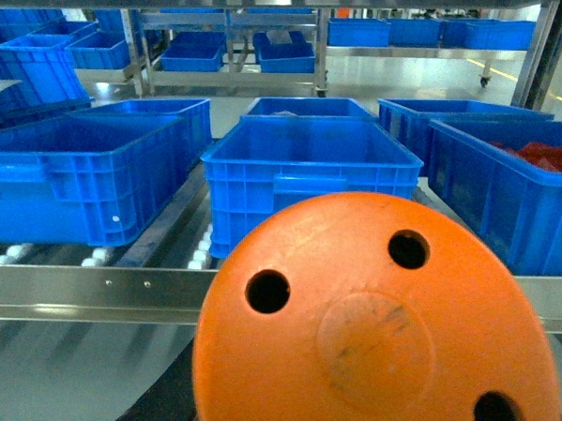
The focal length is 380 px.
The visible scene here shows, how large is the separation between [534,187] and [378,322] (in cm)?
55.8

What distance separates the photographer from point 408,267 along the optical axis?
75mm

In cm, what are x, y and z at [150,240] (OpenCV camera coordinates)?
(-21.2, 4.9, 61.5)

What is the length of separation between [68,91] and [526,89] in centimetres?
165.5

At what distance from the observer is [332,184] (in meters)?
0.526

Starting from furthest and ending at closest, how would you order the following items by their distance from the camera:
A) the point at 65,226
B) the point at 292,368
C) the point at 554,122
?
1. the point at 554,122
2. the point at 65,226
3. the point at 292,368

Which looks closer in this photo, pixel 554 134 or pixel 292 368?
pixel 292 368

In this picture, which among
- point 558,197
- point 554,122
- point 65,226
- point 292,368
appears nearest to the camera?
point 292,368

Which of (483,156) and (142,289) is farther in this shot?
(483,156)

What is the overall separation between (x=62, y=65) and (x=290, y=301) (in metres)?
1.460

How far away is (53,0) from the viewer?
1.145 metres

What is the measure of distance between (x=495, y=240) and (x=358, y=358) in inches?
25.53

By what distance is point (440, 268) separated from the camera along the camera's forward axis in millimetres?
72

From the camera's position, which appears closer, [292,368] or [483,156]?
[292,368]

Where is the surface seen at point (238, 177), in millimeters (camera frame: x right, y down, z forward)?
(-60, -46, 538)

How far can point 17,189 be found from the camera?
0.590 meters

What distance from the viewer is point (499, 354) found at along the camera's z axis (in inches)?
2.58

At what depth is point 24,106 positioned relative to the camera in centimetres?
103.5

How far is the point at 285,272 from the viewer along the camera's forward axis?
0.244ft

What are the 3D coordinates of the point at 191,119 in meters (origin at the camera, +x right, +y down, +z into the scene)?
(-0.256, -0.262, 1.092)

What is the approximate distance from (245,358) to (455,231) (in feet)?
0.159

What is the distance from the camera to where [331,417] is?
0.208 ft

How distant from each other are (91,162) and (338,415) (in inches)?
23.29
